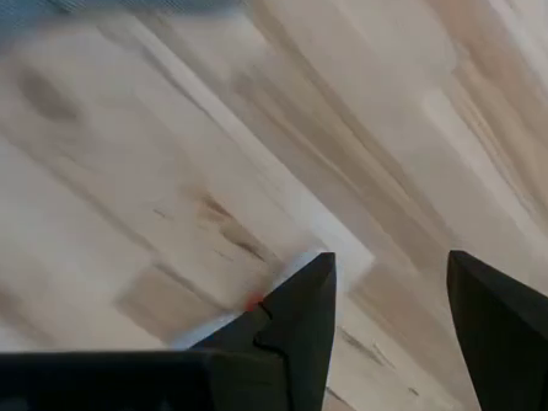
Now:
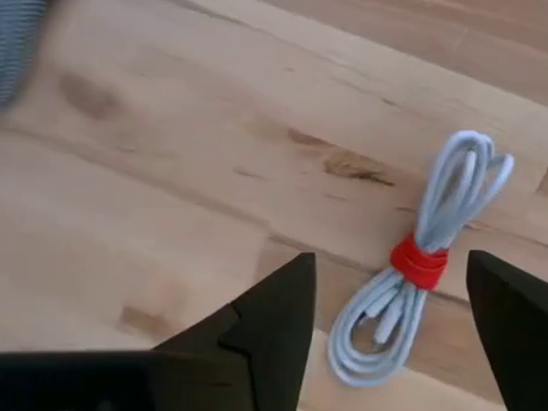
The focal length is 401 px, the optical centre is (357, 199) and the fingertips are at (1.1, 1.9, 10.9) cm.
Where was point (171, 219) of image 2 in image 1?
[72, 222]
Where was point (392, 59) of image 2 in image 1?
[294, 184]
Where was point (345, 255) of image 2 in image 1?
[211, 293]
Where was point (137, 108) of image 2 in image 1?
[91, 128]
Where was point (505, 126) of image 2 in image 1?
[341, 248]
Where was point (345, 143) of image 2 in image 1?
[243, 221]
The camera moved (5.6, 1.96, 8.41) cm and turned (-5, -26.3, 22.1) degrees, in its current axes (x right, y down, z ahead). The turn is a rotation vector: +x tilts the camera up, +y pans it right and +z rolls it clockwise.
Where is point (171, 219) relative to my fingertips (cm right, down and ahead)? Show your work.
In image 1: (72, 222)
Lens distortion: small
With the camera's turn undone = (72, 222) rotated by (5, 26.3, -22.1) degrees = (307, 242)
Parallax in x = 307 - 171 = 136 px
Pixels from centre = 307 - 357 = -50 px
Depth = (focal length * move right - pixels from centre * move ahead) / parallax = (401 * 5.6 - (-50) * 8.41) / 136 = (2245.6 - (-420.5)) / 136 = 2666.1 / 136 = 19.6 cm
Right of the camera = (x - centre x) * depth / focal length = (171 - 357) * 19.6 / 401 = -9.1 cm
Down from the camera = (y - centre y) * depth / focal length = (219 - 199) * 19.6 / 401 = 1.0 cm
From the fingertips = (right, down, depth) - fingertips = (-9.1, 1.0, 19.6) - (1.1, 1.9, 10.9) = (-10.2, -0.9, 8.7) cm
If I closed now, would that point be between the fingertips? no
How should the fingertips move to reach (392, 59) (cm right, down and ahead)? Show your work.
In image 1: (294, 184)
Lens distortion: small
With the camera's turn undone = (294, 184) rotated by (5, 26.3, -22.1) degrees = (470, 137)
Parallax in x = 470 - 392 = 78 px
Pixels from centre = 470 - 357 = 113 px
Depth = (focal length * move right - pixels from centre * move ahead) / parallax = (401 * 5.6 - 113 * 8.41) / 78 = (2245.6 - 950.33) / 78 = 1295.27 / 78 = 16.6 cm
Right of the camera = (x - centre x) * depth / focal length = (392 - 357) * 16.6 / 401 = 1.4 cm
Down from the camera = (y - centre y) * depth / focal length = (59 - 199) * 16.6 / 401 = -5.8 cm
From the fingertips = (right, down, depth) - fingertips = (1.4, -5.8, 16.6) - (1.1, 1.9, 10.9) = (0.3, -7.7, 5.7) cm
If I closed now, would that point be between the fingertips? no
